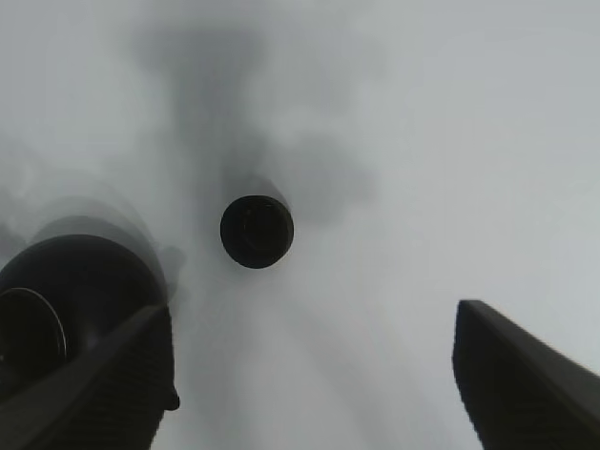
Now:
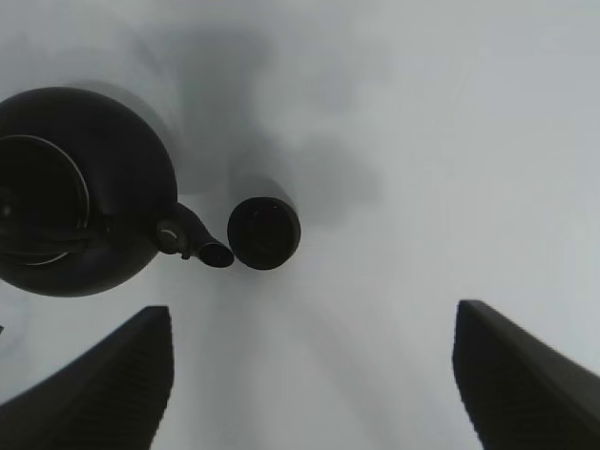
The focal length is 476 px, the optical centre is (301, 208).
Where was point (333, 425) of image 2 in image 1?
[327, 425]
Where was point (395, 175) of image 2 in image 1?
[388, 174]
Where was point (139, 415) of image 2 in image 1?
on the gripper
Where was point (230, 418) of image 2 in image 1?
[223, 418]
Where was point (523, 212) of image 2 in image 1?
[515, 210]
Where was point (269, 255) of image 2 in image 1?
[262, 253]
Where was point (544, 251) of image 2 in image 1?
[536, 248]
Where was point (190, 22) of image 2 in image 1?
[183, 21]
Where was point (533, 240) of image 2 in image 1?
[525, 238]
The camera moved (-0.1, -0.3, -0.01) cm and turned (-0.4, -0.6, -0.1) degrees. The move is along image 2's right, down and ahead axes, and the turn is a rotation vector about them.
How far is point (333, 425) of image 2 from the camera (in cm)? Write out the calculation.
Match in image 1: (327, 425)
Lens distortion: small
With the camera's turn undone = (327, 425) rotated by (0.4, 0.6, 0.1) degrees = (332, 421)
Disparity in y = 421 - 425 = -4 px, too small to triangulate
Estimated depth ~ 34.4 cm
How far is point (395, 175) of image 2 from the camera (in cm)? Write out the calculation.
Match in image 1: (388, 174)
Lens distortion: small
With the camera's turn undone = (388, 174) rotated by (0.4, 0.6, 0.1) degrees = (393, 171)
Disparity in y = 171 - 175 = -4 px, too small to triangulate
Estimated depth ~ 31.8 cm
